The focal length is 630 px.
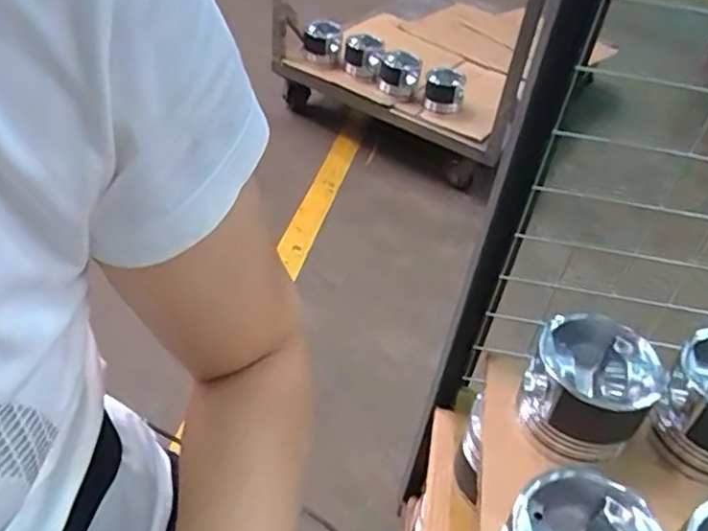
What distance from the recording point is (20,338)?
0.214 metres

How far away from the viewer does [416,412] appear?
118.7 cm

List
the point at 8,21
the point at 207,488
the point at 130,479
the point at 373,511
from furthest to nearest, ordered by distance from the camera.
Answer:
the point at 373,511, the point at 130,479, the point at 207,488, the point at 8,21

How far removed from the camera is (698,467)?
0.582 meters

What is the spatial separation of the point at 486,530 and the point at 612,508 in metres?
0.124

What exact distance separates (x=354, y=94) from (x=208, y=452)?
4.944ft

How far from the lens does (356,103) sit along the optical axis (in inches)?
69.26

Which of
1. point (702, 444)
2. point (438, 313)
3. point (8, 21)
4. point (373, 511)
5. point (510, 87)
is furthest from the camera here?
point (510, 87)

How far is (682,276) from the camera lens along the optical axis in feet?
2.092

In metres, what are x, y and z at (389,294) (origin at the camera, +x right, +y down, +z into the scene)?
(0.082, 0.066, 1.430)

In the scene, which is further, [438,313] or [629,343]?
[438,313]

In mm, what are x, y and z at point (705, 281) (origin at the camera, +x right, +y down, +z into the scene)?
(353, 16, 626)

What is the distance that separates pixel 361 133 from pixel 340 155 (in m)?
0.145

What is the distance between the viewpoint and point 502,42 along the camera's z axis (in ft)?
6.165

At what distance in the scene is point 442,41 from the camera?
186.9 centimetres

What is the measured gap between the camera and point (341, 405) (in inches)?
47.53

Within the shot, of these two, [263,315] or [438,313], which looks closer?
[263,315]

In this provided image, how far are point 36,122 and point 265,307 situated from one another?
164mm

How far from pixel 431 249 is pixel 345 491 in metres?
0.624

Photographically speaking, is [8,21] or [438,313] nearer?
[8,21]

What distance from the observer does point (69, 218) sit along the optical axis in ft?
0.719

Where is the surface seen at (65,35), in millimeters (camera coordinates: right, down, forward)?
(-84, -67, 189)
